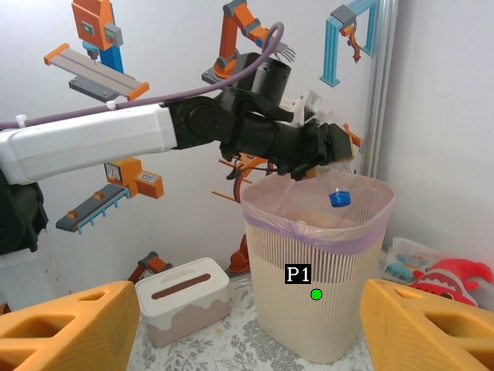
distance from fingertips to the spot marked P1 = 44.4 cm
